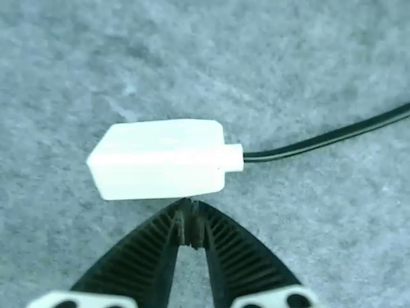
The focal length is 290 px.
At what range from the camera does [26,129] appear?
0.138m

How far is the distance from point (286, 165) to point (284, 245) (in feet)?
0.164

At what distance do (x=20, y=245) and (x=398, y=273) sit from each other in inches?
8.73

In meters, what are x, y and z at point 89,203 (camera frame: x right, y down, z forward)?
(-0.066, 0.026, 0.155)

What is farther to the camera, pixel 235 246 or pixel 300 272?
pixel 300 272

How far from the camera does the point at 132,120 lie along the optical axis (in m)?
0.136

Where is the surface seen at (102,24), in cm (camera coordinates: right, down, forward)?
(-4.6, -5.3, 11.9)

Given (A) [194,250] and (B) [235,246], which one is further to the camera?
(A) [194,250]

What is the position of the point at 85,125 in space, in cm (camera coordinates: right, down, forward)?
(-6.0, -1.3, 13.7)

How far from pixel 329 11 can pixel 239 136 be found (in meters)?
0.063

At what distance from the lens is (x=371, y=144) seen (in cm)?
13.9

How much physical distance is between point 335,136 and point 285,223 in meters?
0.054

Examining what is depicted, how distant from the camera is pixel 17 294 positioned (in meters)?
0.183

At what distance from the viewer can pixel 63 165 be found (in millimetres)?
146

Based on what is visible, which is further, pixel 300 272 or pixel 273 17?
pixel 300 272

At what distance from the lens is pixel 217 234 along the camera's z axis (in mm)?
107

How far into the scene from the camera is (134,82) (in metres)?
0.128

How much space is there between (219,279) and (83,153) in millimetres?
94

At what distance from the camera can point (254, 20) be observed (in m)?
0.117

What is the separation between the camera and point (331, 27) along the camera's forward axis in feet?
0.386

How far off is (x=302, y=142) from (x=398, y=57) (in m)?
0.053
